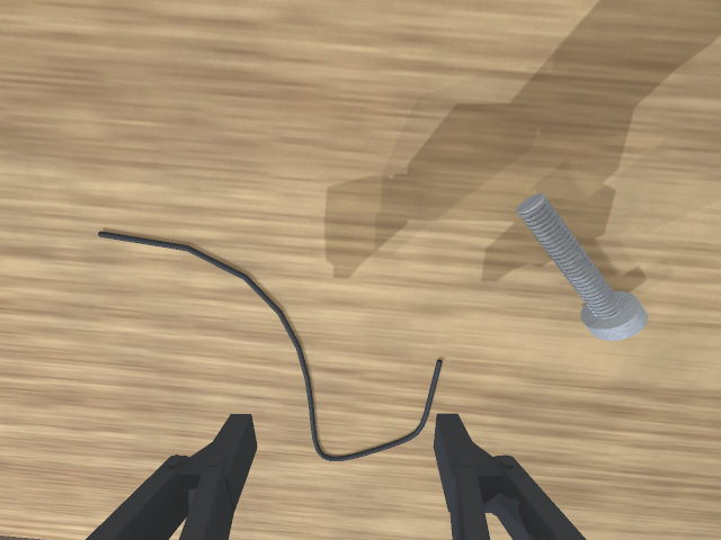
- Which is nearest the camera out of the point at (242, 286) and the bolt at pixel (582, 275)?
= bolt at pixel (582, 275)
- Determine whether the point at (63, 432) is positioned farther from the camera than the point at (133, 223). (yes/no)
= Yes.
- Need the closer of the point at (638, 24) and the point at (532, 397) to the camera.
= point at (638, 24)
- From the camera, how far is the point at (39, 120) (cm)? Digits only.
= 18.4
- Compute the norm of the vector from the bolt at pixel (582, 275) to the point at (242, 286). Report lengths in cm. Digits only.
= 20.5
